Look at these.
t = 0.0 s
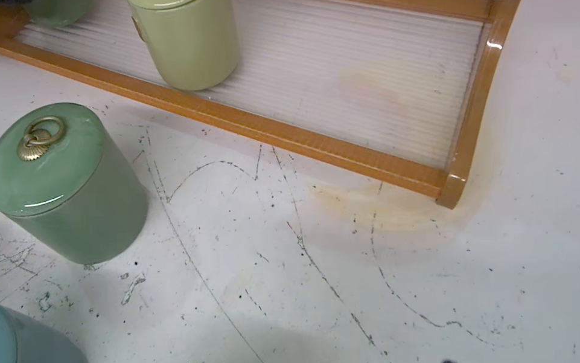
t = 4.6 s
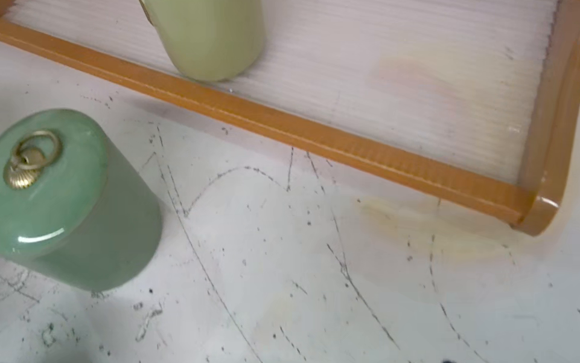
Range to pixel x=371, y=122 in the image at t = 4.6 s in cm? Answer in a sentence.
The camera sees pixel x=371, y=122 in the image at t = 4.6 s at a depth of 28.7 centimetres.
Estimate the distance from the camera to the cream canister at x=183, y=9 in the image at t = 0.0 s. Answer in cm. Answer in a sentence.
The camera is separated from the cream canister at x=183, y=9 in the image at t = 0.0 s by 27.7 centimetres.
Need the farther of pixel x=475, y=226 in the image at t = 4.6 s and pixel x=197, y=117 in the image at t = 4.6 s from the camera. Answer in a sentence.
Of pixel x=475, y=226 in the image at t = 4.6 s and pixel x=197, y=117 in the image at t = 4.6 s, the one farther from the camera is pixel x=197, y=117 in the image at t = 4.6 s.
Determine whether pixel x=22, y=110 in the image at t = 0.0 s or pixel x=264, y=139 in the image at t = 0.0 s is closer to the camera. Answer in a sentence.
Between pixel x=22, y=110 in the image at t = 0.0 s and pixel x=264, y=139 in the image at t = 0.0 s, the lens is nearest to pixel x=264, y=139 in the image at t = 0.0 s.
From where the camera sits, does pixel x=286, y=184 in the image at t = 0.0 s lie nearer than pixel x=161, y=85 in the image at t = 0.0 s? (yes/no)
Yes
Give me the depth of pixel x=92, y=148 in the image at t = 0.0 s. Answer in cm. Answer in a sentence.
The distance from the camera to pixel x=92, y=148 in the image at t = 0.0 s comes out to 23.6 centimetres.
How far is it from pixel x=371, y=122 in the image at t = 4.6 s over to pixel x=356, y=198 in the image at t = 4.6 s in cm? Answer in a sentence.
The Euclidean distance from pixel x=371, y=122 in the image at t = 4.6 s to pixel x=356, y=198 in the image at t = 4.6 s measures 5.2 centimetres.
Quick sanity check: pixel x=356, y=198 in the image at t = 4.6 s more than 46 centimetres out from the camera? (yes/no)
No
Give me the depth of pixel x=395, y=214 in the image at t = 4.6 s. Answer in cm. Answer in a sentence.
The camera is separated from pixel x=395, y=214 in the image at t = 4.6 s by 26.4 centimetres.
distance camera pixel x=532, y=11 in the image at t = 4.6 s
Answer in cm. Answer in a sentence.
As far as I can tell, pixel x=532, y=11 in the image at t = 4.6 s is 31.2 centimetres from the camera.
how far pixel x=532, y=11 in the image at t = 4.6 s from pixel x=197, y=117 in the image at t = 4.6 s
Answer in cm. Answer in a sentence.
A straight line from pixel x=532, y=11 in the image at t = 4.6 s to pixel x=197, y=117 in the image at t = 4.6 s would be 25.4 centimetres long.
